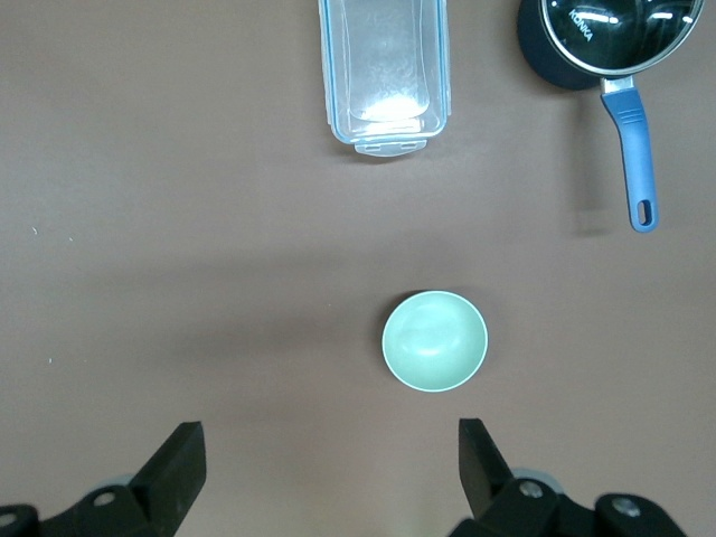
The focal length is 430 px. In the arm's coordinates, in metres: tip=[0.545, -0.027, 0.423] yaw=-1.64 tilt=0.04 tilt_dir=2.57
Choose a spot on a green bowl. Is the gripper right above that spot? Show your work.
Green bowl: pixel (436, 330)
Spot straight below the gripper: (356, 266)
Gap right in the image ≈ 0.110 m
Gap up in the image ≈ -0.090 m
Image right, in the arm's axes = (cos(yaw), sin(yaw)) = (cos(-1.64), sin(-1.64)) = (-0.069, -0.998)
Image up, in the arm's axes = (-sin(yaw), cos(yaw)) = (0.998, -0.069)
Move = gap right · image right + gap up · image up = 0.110 · (-0.069, -0.998) + (-0.090) · (0.998, -0.069) = (-0.097, -0.104) m
Target = tip + move = (0.545, -0.027) + (-0.097, -0.104) = (0.448, -0.131) m
Distance to move = √((-0.097)² + (-0.104)²) = 0.142 m
Lined up (within 0.02 m)? 0.142 ≥ 0.02, so no
